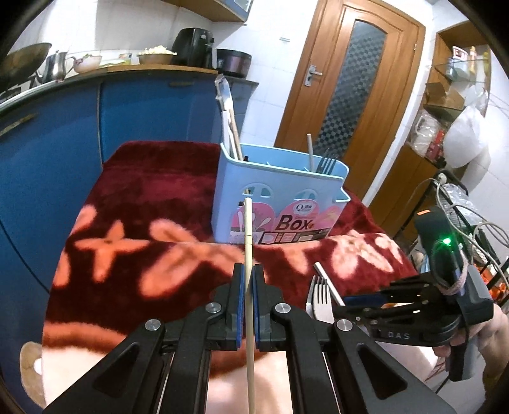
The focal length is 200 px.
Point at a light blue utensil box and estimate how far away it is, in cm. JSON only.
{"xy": [279, 203], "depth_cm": 22.0}
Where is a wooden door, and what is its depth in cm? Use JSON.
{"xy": [349, 96], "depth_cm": 109.0}
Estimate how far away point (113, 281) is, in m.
0.16
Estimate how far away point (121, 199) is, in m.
0.25
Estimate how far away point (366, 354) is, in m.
0.05
